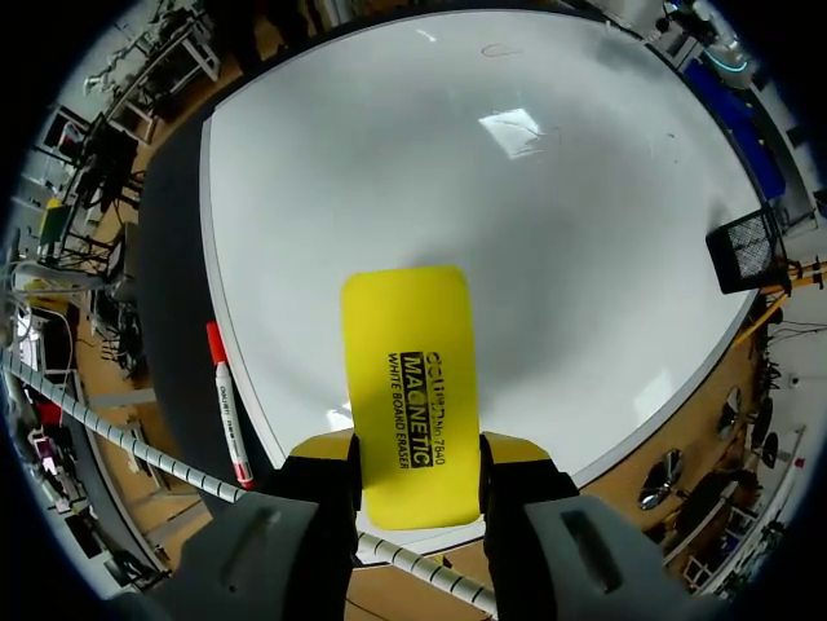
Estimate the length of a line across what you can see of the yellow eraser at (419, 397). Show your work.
Physical span ≈ 4.6 cm
Edge pixels: (351, 402), (476, 394)
Span in pixels = sqrt((476 - 351)^2 + (402 - 394)^2) = 125 px
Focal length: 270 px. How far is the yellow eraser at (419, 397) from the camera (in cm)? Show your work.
Depth = focal length * physical span / span in pixels = 270 * 4.6 / 125 = 9.9 cm
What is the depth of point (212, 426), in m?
0.191
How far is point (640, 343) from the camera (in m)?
0.168
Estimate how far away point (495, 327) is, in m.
0.177
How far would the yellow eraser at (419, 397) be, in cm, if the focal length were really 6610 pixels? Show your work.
Depth = focal length * physical span / span in pixels = 6610 * 4.6 / 125 = 243.2 cm
